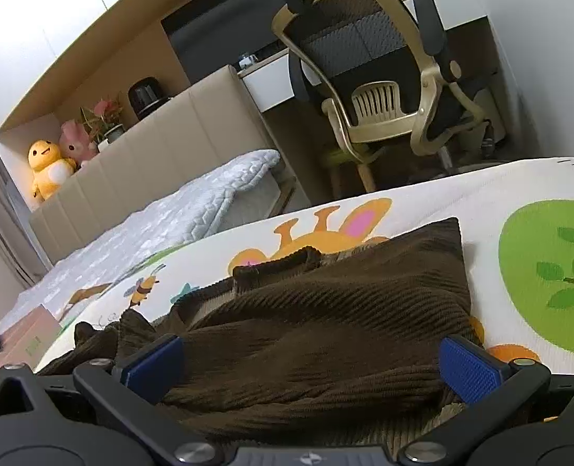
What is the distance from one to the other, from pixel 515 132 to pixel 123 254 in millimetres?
1483

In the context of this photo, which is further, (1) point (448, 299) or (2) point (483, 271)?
(2) point (483, 271)

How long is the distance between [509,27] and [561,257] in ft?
3.668

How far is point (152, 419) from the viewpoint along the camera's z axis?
62 mm

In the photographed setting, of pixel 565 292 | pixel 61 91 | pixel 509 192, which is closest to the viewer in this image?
pixel 565 292

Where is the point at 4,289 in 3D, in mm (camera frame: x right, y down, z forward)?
(-1976, 368, 2181)

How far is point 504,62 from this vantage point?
3.698 ft

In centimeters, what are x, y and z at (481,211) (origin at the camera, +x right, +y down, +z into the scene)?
(14.1, -1.7, 26.0)

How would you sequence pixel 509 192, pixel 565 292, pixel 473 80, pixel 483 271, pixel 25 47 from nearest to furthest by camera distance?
pixel 565 292, pixel 483 271, pixel 509 192, pixel 473 80, pixel 25 47

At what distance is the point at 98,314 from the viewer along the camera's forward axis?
1.665 feet

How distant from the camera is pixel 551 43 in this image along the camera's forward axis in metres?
0.708

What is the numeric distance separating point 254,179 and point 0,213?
7.303ft

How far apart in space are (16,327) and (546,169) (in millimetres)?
848

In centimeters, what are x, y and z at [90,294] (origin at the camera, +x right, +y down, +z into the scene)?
(-40.6, 12.3, 72.6)

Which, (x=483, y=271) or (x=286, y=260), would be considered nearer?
(x=483, y=271)

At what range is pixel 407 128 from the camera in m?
0.997

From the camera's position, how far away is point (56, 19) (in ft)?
4.441

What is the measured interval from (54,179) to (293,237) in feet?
6.531

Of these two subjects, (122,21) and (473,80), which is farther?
(122,21)

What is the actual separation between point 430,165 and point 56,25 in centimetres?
175.8

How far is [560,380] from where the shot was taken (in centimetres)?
7.1

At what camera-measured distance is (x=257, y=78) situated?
4.351 feet

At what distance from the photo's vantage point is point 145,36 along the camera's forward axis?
68.72 inches
